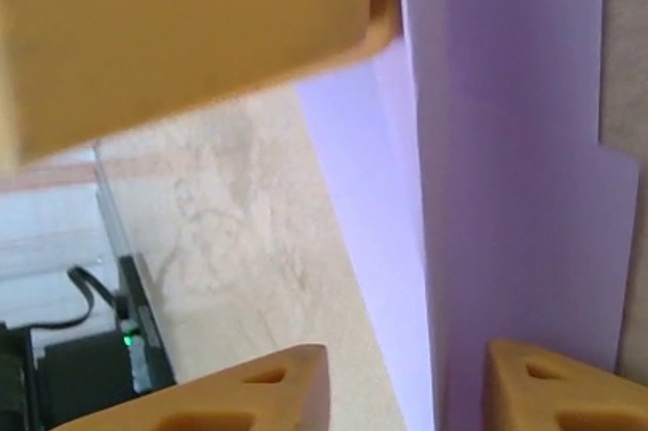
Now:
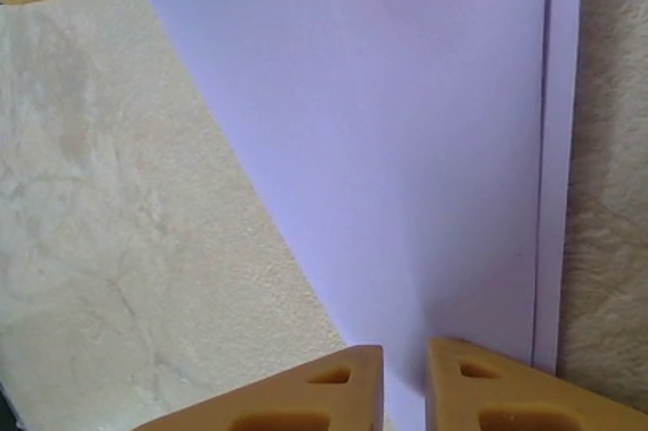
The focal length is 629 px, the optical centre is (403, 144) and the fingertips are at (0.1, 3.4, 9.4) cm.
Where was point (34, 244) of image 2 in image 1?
[205, 263]
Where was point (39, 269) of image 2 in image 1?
[207, 285]
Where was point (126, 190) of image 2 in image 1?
[276, 243]
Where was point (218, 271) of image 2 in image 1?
[342, 332]
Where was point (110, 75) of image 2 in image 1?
[270, 146]
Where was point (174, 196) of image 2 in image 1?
[312, 260]
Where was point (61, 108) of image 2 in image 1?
[232, 160]
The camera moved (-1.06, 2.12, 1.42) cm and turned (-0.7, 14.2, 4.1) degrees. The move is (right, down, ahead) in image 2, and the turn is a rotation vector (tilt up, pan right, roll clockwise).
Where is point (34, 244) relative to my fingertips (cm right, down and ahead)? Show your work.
Same point in image 1: (205, 263)
Lens distortion: small
Without the rotation = (205, 263) rotated by (0.7, -14.2, -4.1) degrees = (26, 290)
Parallax in y = 290 - 244 = 46 px
Pixels from centre = 290 - 144 = 146 px
Depth = (focal length * move down - pixels from centre * move ahead) / parallax = (629 * 2.12 - 146 * 1.42) / 46 = (1333.48 - 207.32) / 46 = 1126.16 / 46 = 24.5 cm
Right of the camera ~ -14.5 cm
Down from the camera ~ 3.9 cm
Offset = (right, down, depth) - fingertips = (-14.5, 3.9, 24.5) - (0.1, 3.4, 9.4) = (-14.6, 0.5, 15.1) cm
Between the fingers? no
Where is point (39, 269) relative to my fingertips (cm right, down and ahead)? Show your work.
Same point in image 1: (207, 285)
Lens distortion: small
Without the rotation = (207, 285) rotated by (0.7, -14.2, -4.1) degrees = (31, 314)
Parallax in y = 314 - 269 = 45 px
Pixels from centre = 314 - 144 = 170 px
Depth = (focal length * move down - pixels from centre * move ahead) / parallax = (629 * 2.12 - 170 * 1.42) / 45 = (1333.48 - 241.4) / 45 = 1092.08 / 45 = 24.3 cm
Right of the camera ~ -14.3 cm
Down from the camera ~ 4.9 cm
Offset = (right, down, depth) - fingertips = (-14.3, 4.9, 24.3) - (0.1, 3.4, 9.4) = (-14.4, 1.5, 14.9) cm
Between the fingers? no
